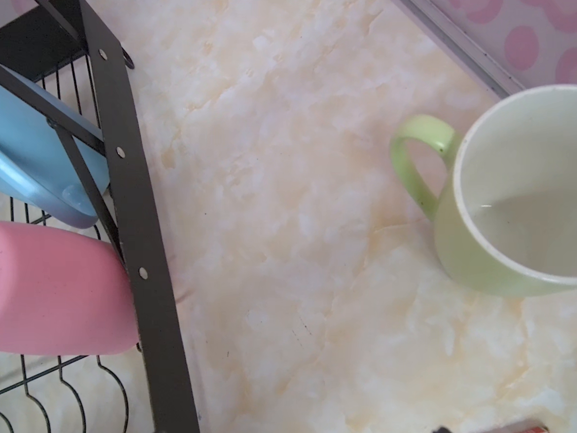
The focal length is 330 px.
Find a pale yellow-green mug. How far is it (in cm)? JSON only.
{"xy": [530, 190], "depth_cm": 20.6}
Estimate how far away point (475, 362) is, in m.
0.220
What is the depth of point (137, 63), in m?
0.342
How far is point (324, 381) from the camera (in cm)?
23.8
